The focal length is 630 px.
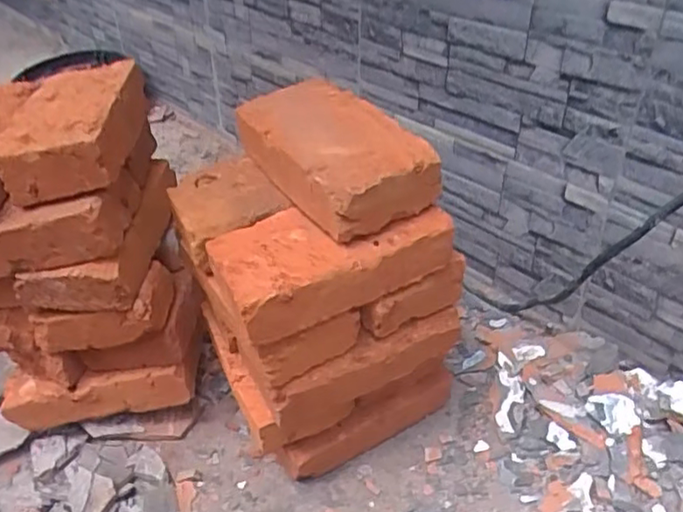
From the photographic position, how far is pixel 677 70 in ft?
1.903

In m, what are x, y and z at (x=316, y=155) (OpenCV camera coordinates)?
(-0.022, -0.085, 0.535)

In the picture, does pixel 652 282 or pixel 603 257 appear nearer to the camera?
pixel 603 257

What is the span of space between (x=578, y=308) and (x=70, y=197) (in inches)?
23.21

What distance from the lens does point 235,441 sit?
68.7 centimetres

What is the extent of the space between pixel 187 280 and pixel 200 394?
0.456ft

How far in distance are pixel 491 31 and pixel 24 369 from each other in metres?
0.637

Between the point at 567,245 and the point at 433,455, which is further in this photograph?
the point at 567,245

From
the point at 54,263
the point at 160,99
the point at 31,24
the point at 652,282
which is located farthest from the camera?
the point at 31,24

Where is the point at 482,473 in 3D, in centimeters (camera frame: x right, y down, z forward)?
(14.5, 22.3, 64.6)

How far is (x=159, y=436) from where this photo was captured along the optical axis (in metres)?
0.685

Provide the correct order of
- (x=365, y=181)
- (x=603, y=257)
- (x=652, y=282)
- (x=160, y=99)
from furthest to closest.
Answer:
(x=160, y=99), (x=652, y=282), (x=603, y=257), (x=365, y=181)

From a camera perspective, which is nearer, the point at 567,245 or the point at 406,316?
the point at 406,316

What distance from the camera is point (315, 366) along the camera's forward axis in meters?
0.551

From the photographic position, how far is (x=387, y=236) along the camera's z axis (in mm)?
527

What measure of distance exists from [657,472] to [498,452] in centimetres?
15.4

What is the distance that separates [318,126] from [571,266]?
378 millimetres

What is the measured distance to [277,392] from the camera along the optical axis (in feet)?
1.797

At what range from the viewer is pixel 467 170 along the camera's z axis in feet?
2.697

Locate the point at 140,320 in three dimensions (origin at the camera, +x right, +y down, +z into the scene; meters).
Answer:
(-0.190, 0.061, 0.594)

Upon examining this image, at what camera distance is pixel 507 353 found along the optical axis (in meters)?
0.761

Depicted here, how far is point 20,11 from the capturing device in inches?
73.38

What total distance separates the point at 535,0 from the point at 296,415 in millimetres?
483
